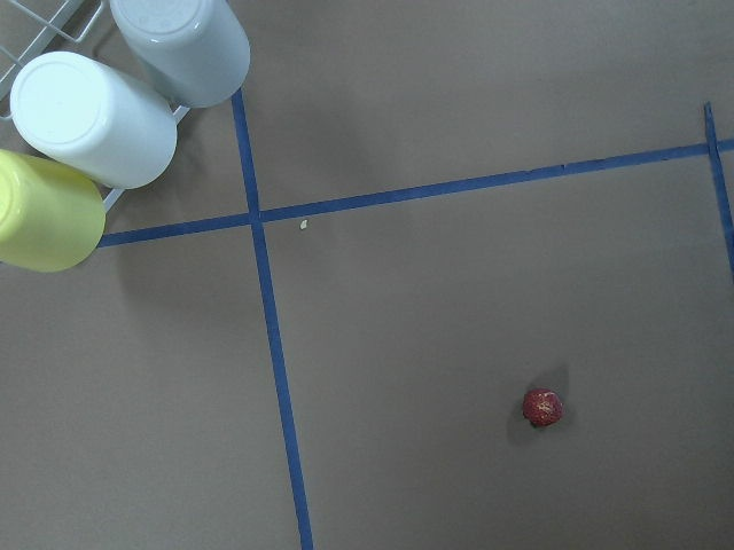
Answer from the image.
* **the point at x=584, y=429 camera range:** 44.8 cm
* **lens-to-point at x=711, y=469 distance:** 45.1 cm
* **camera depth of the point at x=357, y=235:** 44.7 cm
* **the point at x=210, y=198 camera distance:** 44.3 cm
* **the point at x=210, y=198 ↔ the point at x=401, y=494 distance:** 29.2 cm
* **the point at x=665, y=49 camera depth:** 46.1 cm
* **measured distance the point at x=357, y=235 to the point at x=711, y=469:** 36.0 cm
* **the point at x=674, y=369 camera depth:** 45.2 cm
